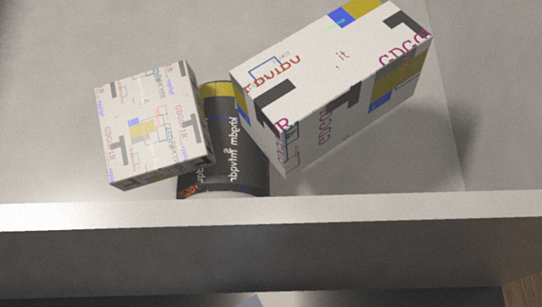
farther of the box at pixel (329, 81) and the surface at (45, 226) = The box at pixel (329, 81)
closer to camera (the surface at (426, 247) vs the surface at (361, 29)) = The surface at (426, 247)
d(the surface at (361, 29), the surface at (179, 83)) = 147 millimetres
